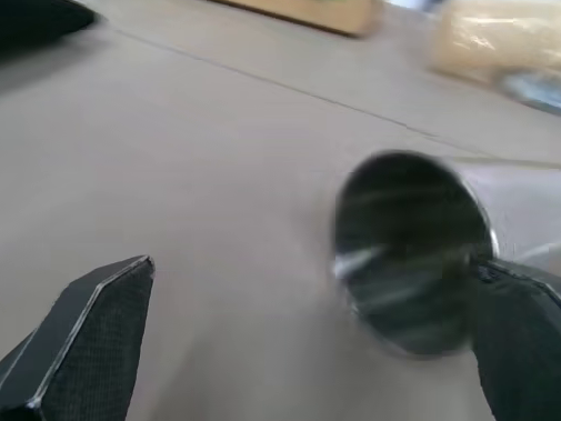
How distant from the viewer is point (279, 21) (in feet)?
1.352

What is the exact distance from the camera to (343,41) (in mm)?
381

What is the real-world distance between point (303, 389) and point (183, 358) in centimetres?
3.2

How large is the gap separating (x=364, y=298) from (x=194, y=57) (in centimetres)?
22.1

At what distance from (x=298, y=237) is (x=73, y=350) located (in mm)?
105

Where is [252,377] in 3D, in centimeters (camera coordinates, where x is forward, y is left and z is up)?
(11.3, 0.7, -4.4)

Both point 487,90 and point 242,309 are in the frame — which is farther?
point 487,90

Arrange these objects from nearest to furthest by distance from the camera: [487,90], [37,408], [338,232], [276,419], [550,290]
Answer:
[37,408]
[550,290]
[276,419]
[338,232]
[487,90]

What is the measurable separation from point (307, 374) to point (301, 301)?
1.03 inches

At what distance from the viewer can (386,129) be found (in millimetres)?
252

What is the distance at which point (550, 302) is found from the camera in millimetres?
73

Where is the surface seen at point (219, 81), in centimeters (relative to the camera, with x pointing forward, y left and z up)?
(27.2, 3.8, 8.0)

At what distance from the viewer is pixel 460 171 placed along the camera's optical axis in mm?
115

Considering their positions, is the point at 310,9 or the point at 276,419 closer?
the point at 276,419

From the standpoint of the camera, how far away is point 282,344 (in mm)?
123

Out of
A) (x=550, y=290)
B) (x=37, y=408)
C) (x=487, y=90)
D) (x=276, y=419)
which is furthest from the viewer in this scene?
(x=487, y=90)

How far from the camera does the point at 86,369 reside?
64 mm

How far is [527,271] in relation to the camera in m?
0.082

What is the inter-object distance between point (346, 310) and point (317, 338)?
0.053 feet

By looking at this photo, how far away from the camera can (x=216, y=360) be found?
0.115 m

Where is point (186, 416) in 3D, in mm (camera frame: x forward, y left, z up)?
(100, 22, -48)

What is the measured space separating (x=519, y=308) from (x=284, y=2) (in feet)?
1.300
